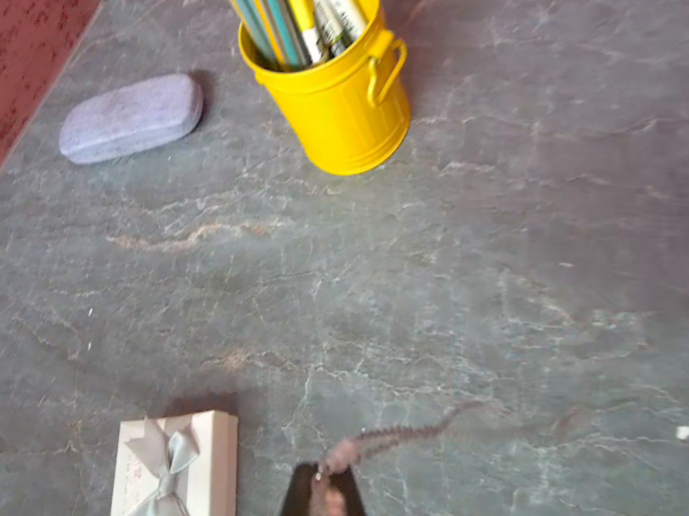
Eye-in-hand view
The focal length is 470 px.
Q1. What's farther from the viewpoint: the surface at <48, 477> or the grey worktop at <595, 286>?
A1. My answer is the surface at <48, 477>.

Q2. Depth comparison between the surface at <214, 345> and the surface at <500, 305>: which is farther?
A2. It would be the surface at <214, 345>.

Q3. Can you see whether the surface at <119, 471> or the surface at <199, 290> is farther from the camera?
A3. I think the surface at <199, 290>.

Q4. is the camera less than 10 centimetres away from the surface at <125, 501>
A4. no

